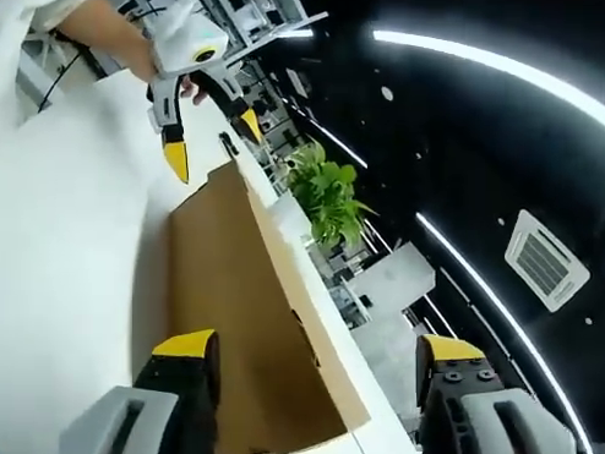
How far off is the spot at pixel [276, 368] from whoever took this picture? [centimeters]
About 13.0 cm from the camera.
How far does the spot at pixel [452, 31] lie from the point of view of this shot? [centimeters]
Roughly 142.5 cm from the viewpoint.
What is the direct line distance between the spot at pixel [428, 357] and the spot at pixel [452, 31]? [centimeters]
Somewhere around 248.4 cm.
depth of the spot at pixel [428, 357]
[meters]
It's about 0.086 m away.
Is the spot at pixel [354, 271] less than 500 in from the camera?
yes
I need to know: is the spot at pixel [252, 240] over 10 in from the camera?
no
